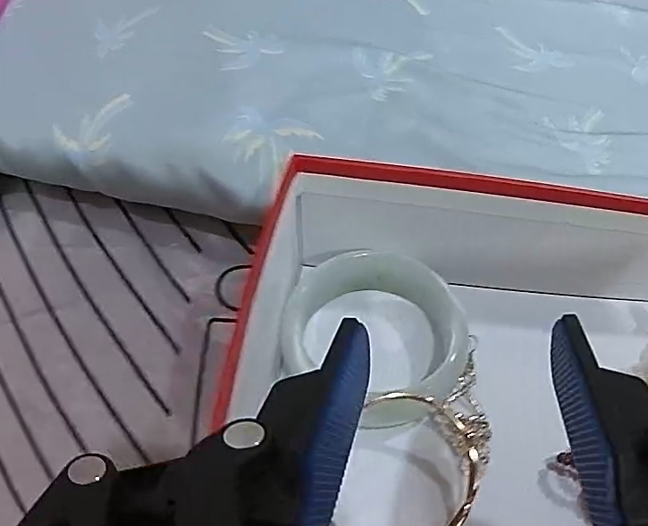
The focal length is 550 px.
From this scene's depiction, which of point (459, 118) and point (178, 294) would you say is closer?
point (178, 294)

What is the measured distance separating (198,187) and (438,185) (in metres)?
0.10

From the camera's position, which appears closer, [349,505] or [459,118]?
[349,505]

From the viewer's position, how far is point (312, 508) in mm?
78

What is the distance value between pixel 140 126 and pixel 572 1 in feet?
1.02

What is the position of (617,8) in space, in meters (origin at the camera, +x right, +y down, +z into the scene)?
(0.216, -0.192, 0.339)

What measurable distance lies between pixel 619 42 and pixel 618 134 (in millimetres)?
107

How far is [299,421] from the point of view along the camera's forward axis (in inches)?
3.59

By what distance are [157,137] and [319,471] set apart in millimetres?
190

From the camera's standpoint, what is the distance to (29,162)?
0.24 meters

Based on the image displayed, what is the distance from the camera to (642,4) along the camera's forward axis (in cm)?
35.0

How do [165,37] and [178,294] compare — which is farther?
[165,37]

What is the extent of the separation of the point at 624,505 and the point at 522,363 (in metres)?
0.16

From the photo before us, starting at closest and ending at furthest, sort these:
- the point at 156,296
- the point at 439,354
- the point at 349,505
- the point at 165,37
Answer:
the point at 349,505, the point at 439,354, the point at 156,296, the point at 165,37

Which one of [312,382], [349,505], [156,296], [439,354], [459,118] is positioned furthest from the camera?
[459,118]

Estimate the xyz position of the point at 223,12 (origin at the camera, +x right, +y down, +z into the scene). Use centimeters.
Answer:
(-6.5, -14.2, 29.6)

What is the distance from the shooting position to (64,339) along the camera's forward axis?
216mm

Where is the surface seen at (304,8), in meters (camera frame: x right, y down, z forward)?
(-0.017, -0.148, 0.301)

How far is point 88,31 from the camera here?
0.28 m

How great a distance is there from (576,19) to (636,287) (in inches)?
8.18

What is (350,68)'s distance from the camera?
0.884 feet

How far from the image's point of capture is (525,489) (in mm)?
184

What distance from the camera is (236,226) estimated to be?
10.01 inches
